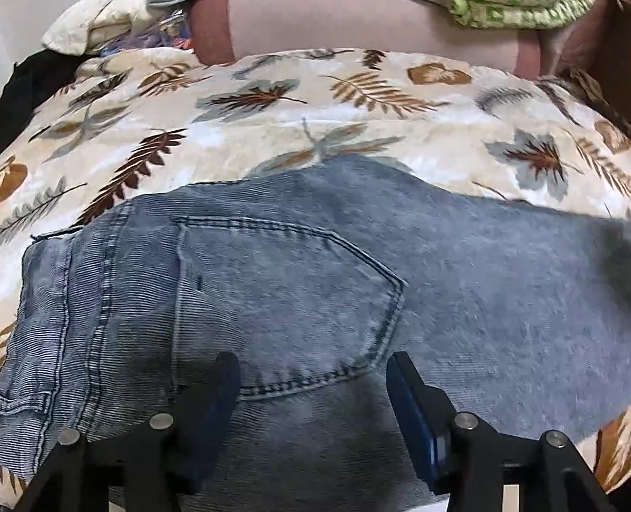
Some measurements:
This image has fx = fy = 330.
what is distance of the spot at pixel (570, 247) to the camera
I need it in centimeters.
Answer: 22.1 centimetres
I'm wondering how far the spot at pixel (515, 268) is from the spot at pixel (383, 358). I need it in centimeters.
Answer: 12.8 centimetres
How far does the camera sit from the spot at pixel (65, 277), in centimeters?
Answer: 16.6 centimetres
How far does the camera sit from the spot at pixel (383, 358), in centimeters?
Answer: 16.1 centimetres
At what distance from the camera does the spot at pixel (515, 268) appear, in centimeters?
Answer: 20.6 centimetres
